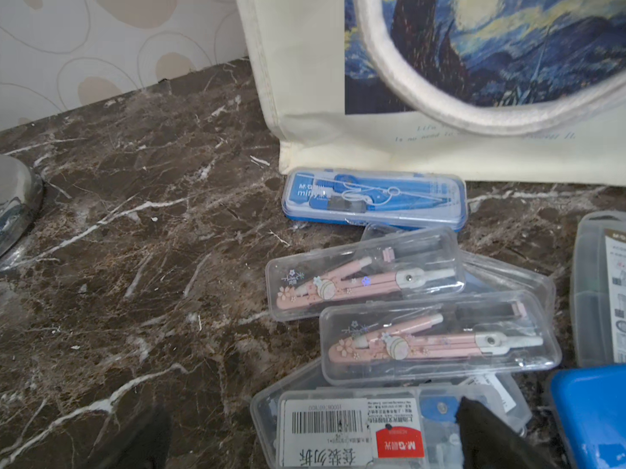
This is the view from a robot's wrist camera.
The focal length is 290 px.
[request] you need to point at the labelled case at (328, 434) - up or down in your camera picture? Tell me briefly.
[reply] Down, in the camera frame.
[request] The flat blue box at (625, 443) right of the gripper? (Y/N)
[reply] Y.
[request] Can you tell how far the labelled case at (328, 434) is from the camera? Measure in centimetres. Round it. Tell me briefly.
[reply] 16cm.
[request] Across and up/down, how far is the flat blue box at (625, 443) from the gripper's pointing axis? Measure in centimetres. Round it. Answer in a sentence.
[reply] Shift 16cm right and 6cm down.
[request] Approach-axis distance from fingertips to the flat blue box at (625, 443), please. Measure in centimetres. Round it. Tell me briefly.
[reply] Looks like 3cm.
